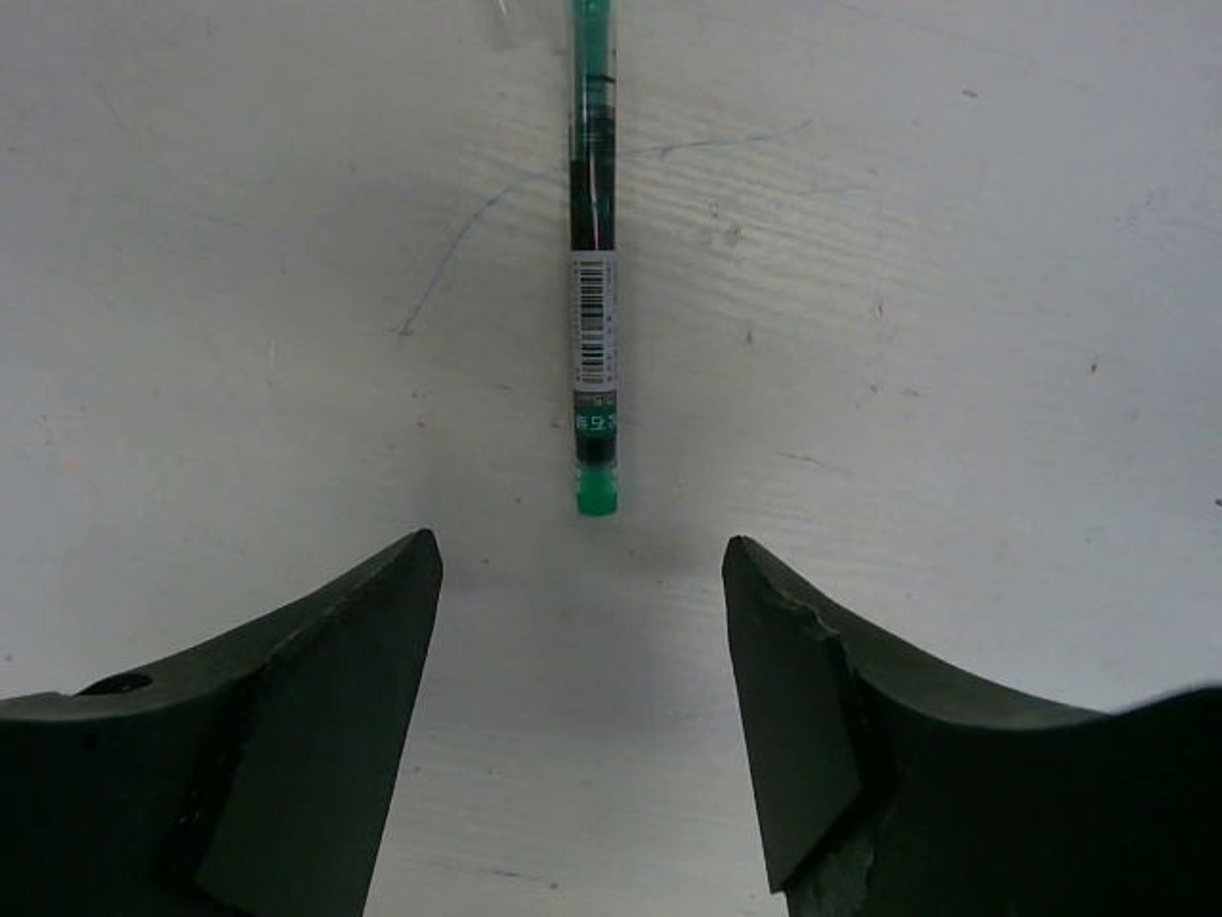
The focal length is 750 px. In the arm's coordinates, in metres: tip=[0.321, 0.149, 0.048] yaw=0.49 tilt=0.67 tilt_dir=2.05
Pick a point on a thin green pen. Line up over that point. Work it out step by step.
Thin green pen: at (592, 132)
Where the gripper would land: (583, 517)
Error right in the image ≈ 0.002 m
Error up in the image ≈ 0.083 m
Image right, in the arm's axes = (cos(yaw), sin(yaw)) = (cos(0.49), sin(0.49)) = (0.882, 0.471)
Image up, in the arm's axes = (-sin(yaw), cos(yaw)) = (-0.471, 0.882)
Move = error right · image right + error up · image up = 0.002 · (0.882, 0.471) + 0.083 · (-0.471, 0.882) = (-0.037, 0.074) m
Goal = tip + move = (0.321, 0.149) + (-0.037, 0.074) = (0.284, 0.223) m
Distance to move = √((-0.037)² + 0.074²) = 0.083 m
Lined up to begin with (within 0.02 m)? 0.083 ≥ 0.02, so no
